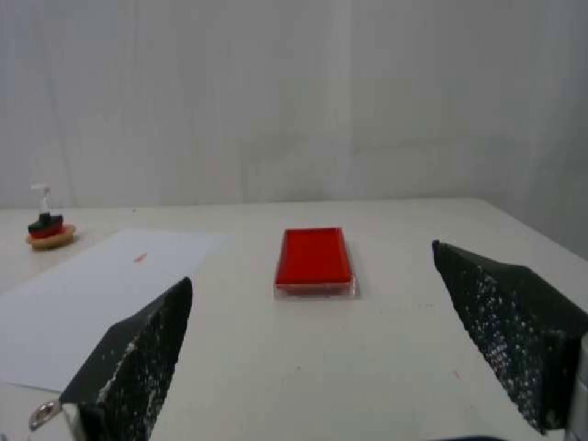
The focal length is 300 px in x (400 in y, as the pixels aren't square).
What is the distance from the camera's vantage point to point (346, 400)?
210 mm

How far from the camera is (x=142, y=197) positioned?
2.067ft

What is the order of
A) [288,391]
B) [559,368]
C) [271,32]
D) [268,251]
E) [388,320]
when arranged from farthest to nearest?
[271,32]
[268,251]
[388,320]
[288,391]
[559,368]

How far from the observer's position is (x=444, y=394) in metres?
0.210

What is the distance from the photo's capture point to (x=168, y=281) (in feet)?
1.190

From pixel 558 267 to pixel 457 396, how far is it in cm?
23.8

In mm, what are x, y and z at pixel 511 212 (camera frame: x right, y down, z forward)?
(433, -16, 587)

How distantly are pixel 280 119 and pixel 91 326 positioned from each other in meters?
0.402

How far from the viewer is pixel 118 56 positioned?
56.8 cm

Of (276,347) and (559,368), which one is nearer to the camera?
(559,368)

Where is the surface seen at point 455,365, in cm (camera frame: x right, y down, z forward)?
(12.6, 8.4, 23.2)

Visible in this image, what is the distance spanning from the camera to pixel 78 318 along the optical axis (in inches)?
12.08

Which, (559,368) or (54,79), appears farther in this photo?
(54,79)

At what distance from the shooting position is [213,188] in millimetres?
614

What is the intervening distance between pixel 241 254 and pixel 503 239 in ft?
1.216

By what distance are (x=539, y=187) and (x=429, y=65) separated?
0.285 meters

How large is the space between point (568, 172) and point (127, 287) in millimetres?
761

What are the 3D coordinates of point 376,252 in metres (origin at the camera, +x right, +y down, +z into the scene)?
(0.112, 0.030, 0.403)

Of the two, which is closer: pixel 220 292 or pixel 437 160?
pixel 220 292

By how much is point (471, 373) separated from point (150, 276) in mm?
351

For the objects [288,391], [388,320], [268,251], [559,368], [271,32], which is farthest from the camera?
[271,32]

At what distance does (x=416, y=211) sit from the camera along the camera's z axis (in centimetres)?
53.4

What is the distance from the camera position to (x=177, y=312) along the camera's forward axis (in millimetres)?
108
